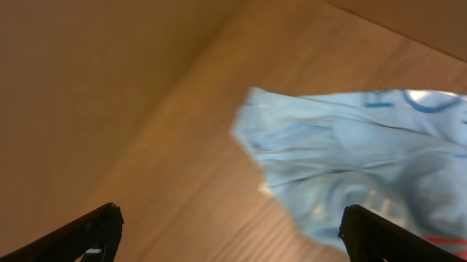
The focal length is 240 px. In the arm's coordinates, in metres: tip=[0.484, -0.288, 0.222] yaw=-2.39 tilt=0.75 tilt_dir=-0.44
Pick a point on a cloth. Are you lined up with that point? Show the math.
Cloth: at (365, 148)
Spot straight below the gripper: (289, 200)
Offset right in the picture ~ 0.094 m
Offset up in the picture ~ 0.061 m
Picture right, in the arm's axes = (cos(yaw), sin(yaw)) = (cos(-2.39), sin(-2.39)) = (-0.731, -0.683)
Picture up, in the arm's axes = (-sin(yaw), cos(yaw)) = (0.683, -0.731)
Move = offset right * picture right + offset up * picture up = 0.094 * (-0.731, -0.683) + 0.061 * (0.683, -0.731) = (-0.027, -0.109) m
Goal = tip + move = (0.484, -0.288) + (-0.027, -0.109) = (0.457, -0.397) m
Distance to move = sqrt((-0.027)**2 + (-0.109)**2) = 0.112 m
Lined up (within 0.02 m)? 0.112 >= 0.02, so no
